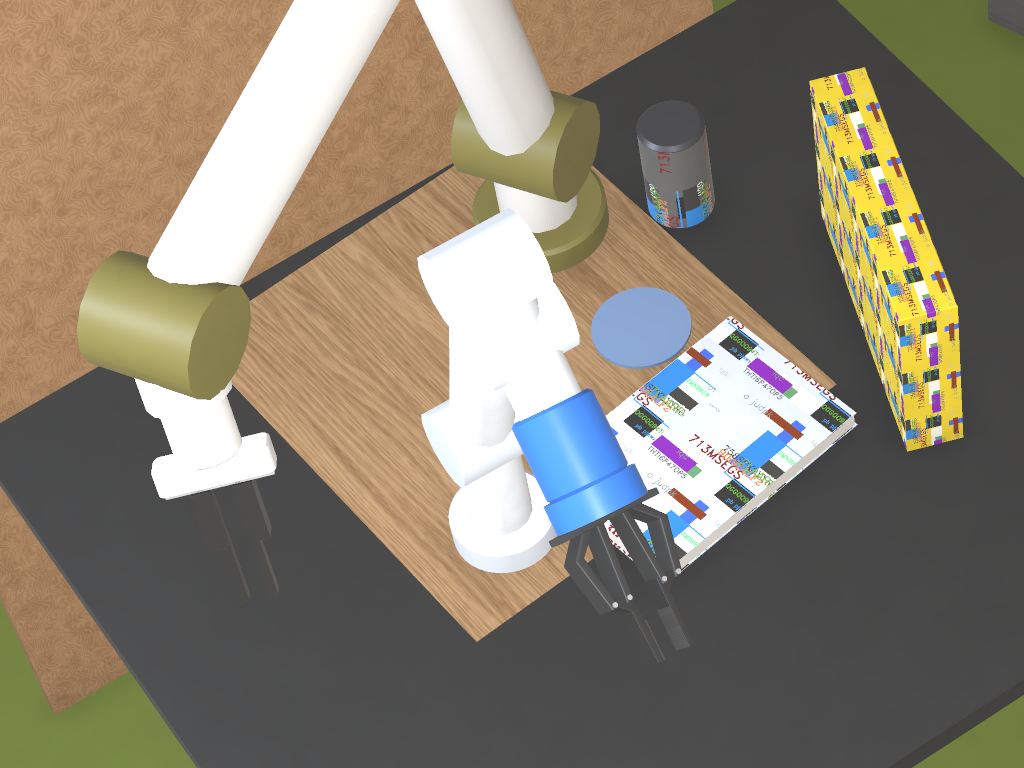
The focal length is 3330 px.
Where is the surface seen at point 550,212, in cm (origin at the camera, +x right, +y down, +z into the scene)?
(3.7, -16.6, 321.8)

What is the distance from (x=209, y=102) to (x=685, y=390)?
630 mm

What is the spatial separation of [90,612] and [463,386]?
0.507 metres

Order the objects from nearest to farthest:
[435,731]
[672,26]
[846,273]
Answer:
[435,731]
[846,273]
[672,26]

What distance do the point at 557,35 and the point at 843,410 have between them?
2.447ft

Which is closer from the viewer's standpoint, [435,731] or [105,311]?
[105,311]

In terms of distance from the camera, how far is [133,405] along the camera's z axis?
322.0 cm

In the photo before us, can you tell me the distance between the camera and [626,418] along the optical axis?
3108 mm

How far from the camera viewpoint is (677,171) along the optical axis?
10.465 ft

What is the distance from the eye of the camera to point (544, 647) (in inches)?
117.71

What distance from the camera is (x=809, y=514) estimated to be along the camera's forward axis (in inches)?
119.65

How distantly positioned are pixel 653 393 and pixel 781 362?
12.4 cm

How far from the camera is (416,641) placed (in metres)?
3.012

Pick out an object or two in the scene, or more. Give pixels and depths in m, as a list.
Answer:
- coaster [641,328]: 3.189 m
- box [888,259]: 2.954 m

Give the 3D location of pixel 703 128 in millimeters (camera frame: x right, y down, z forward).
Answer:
(183, -244, 3179)

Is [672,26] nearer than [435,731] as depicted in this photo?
No

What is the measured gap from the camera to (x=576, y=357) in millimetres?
3183

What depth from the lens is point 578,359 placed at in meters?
3.182
